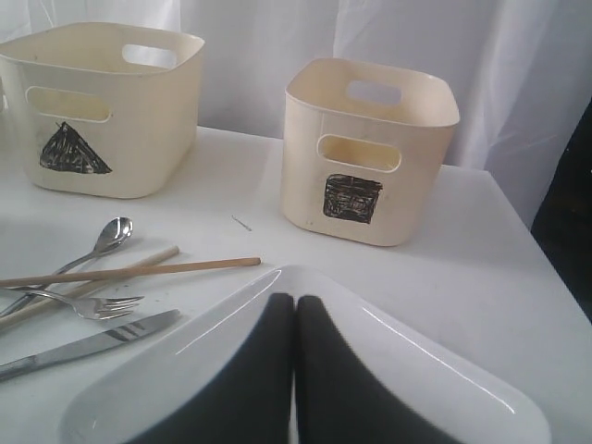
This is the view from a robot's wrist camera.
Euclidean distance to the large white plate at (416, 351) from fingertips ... 26 centimeters
